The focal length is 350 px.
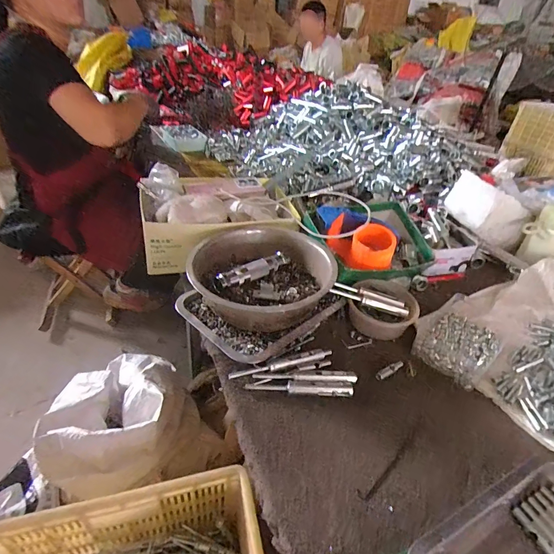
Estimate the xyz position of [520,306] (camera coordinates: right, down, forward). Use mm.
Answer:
(443, 54, 647)

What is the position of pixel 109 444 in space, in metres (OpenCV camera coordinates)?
(-0.325, 0.325, 0.687)

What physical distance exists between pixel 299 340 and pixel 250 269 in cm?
13.3

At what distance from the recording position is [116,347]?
139.8 cm

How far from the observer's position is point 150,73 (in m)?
1.950

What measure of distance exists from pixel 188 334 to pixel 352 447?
2.242 ft

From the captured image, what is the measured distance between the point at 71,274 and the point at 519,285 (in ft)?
4.267

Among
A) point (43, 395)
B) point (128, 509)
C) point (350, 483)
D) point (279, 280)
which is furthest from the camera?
point (43, 395)

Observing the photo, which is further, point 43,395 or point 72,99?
point 43,395

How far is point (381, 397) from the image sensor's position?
1.589 ft

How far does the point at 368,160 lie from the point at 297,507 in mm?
857

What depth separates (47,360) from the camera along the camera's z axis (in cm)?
126.1

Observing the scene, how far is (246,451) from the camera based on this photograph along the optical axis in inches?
16.40

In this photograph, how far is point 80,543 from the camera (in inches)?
27.04

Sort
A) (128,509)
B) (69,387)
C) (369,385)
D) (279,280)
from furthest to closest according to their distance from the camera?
(69,387) > (128,509) > (279,280) > (369,385)

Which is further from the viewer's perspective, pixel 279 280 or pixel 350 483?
pixel 279 280

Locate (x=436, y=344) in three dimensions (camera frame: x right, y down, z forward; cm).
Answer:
(24.4, 10.3, 54.4)

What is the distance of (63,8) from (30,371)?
3.670ft

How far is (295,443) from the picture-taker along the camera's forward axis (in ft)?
1.373

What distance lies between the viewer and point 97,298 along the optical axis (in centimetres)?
130.1

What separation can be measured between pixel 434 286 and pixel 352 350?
10.40 inches

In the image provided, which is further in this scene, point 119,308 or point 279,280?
point 119,308

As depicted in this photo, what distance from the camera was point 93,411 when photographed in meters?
0.820
